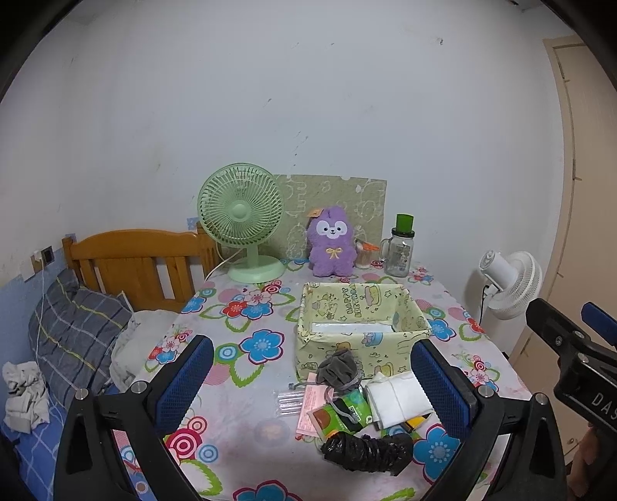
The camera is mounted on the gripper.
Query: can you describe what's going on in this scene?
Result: a table with a flowery cloth stands against a pale wall, holding a patterned bin, a green fan, a purple plush toy and a jar with a green top. a pile of small items, including something wrapped in black plastic, sits in front of the bin. there's a bed with a wooden headboard on the left, a white fan on the right, and black gripper fingers with blue pads reach in from the bottom.
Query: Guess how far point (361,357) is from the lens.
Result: 312 mm.
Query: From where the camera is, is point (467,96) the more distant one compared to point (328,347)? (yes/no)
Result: Yes.
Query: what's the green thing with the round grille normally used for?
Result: blowing air to cool people down
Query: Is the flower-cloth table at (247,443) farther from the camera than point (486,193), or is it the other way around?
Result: Point (486,193).
